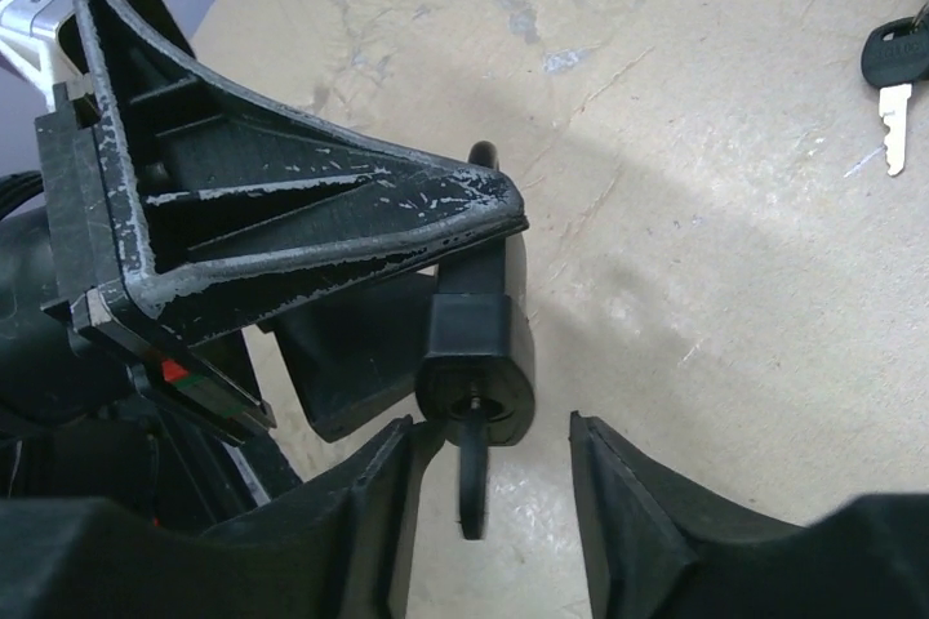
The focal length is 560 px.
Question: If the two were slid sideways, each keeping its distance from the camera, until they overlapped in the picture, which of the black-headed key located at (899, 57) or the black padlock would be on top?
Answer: the black padlock

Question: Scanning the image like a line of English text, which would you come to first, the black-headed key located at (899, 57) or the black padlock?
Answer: the black padlock

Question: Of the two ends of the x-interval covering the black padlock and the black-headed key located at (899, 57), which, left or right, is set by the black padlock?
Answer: left

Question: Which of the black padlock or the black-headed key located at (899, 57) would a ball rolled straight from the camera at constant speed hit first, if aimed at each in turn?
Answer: the black padlock

